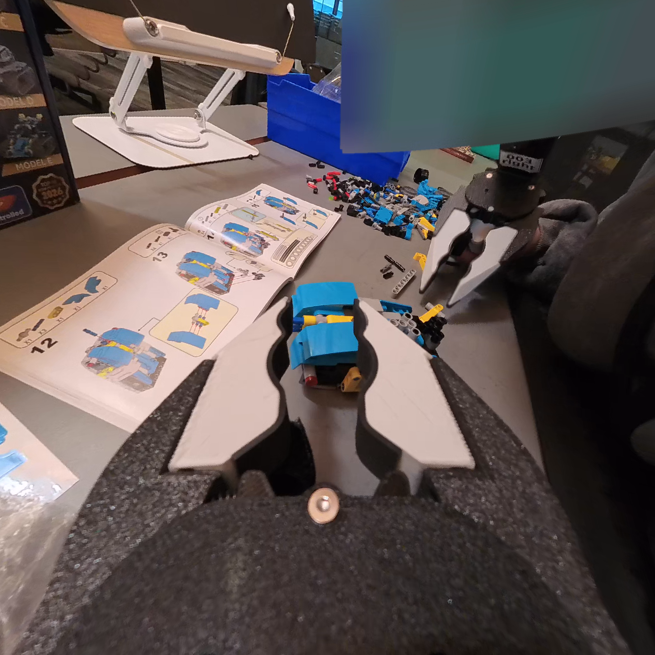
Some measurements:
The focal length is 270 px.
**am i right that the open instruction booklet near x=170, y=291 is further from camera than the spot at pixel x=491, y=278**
No.

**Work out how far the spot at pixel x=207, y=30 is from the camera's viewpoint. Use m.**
Approx. 0.316 m.

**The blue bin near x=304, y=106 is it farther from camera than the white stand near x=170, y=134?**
Yes.

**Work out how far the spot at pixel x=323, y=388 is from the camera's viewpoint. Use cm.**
Approx. 20.6 cm.

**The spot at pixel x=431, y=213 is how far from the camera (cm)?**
Approx. 49.6 cm.

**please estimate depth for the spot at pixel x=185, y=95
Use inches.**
Approx. 104.9 in.

